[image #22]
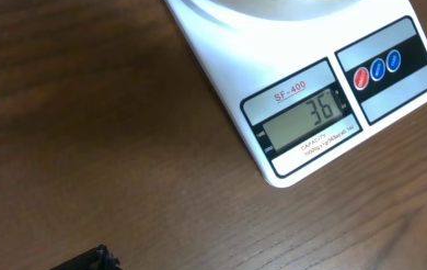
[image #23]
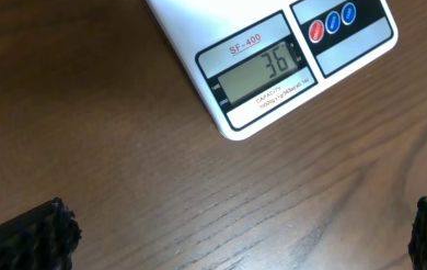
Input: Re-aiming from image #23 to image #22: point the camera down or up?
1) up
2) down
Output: 1) up
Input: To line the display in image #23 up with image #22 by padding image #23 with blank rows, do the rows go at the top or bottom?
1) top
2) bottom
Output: 1) top
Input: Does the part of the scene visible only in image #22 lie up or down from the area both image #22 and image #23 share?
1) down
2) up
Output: 2) up
